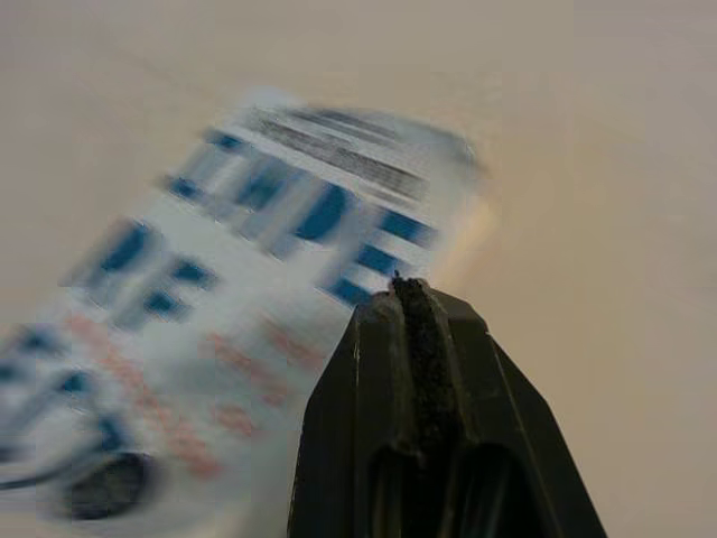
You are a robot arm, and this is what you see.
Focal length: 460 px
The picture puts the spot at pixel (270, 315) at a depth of 163 mm.
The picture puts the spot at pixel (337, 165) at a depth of 197 mm.
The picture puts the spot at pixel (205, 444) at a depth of 143 mm.
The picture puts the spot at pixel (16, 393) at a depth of 161 mm.
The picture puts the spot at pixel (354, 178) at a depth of 192 mm.
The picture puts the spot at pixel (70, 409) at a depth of 155 mm.
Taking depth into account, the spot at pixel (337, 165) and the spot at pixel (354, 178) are 11 mm apart.
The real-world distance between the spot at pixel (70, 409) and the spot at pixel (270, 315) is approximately 76 mm.
